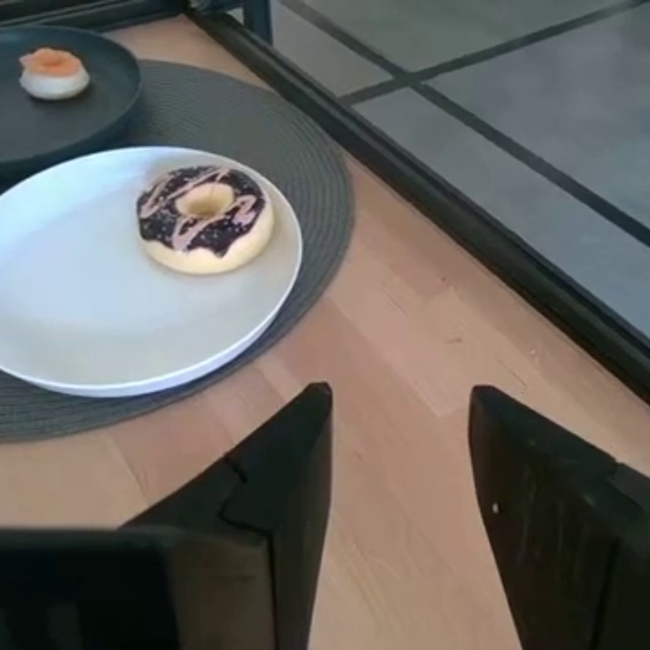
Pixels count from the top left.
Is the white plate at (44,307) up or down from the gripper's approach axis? Down
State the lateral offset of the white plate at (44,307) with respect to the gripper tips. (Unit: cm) Left by 18.4 cm
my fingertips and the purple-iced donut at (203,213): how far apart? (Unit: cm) Approximately 27.3 cm
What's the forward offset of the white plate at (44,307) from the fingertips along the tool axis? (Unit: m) Approximately 0.212 m
